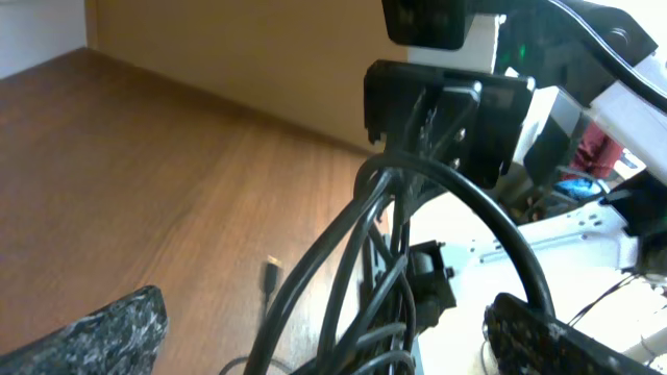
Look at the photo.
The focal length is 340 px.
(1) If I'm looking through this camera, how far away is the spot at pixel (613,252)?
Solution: 347mm.
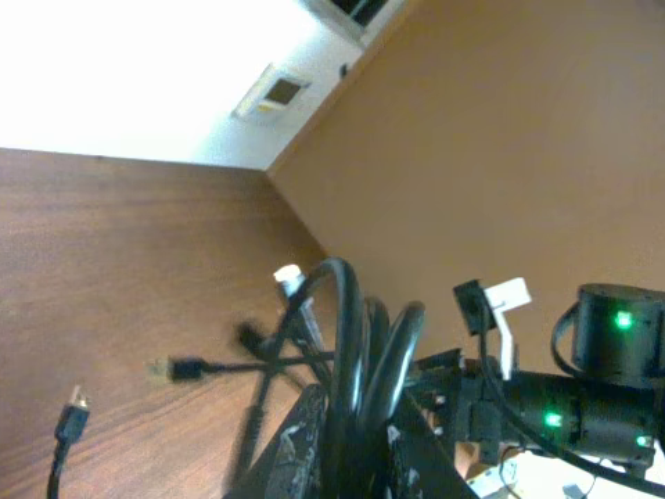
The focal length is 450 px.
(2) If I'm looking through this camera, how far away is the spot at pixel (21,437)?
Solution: 422mm.
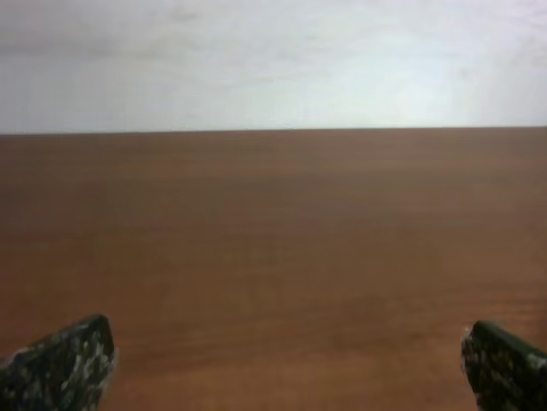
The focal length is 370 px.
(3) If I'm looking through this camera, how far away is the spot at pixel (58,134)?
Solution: 600mm.
